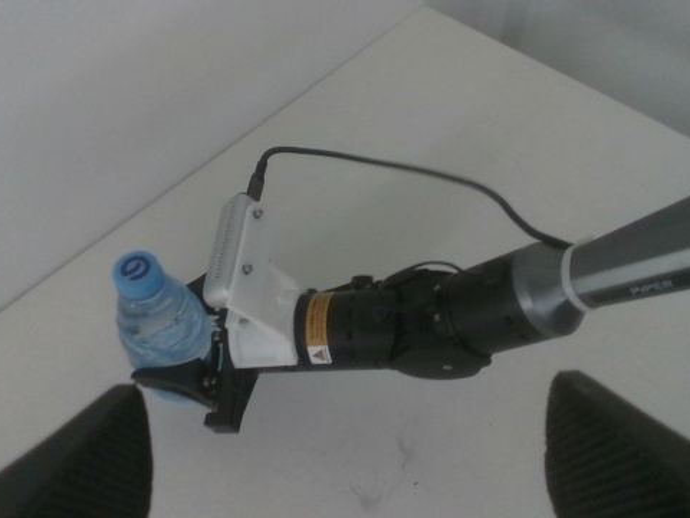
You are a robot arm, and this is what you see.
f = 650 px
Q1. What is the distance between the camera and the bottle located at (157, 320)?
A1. About 44.1 centimetres

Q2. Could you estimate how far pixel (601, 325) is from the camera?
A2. About 58.5 centimetres

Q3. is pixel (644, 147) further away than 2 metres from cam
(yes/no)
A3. No

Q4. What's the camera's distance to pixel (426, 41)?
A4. About 82.6 centimetres

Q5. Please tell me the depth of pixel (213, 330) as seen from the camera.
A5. About 46.4 centimetres

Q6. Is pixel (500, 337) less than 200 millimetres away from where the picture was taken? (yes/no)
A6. No

